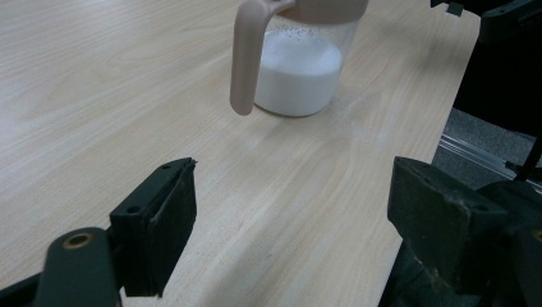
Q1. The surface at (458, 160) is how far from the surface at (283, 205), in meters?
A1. approx. 1.175 m

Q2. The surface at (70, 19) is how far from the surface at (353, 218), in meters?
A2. approx. 0.317 m

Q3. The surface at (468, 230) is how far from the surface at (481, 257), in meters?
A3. approx. 0.008 m

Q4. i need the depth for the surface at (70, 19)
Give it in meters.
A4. approx. 0.270 m

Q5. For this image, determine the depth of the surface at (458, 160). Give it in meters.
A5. approx. 1.090 m

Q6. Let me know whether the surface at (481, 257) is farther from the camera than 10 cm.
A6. no

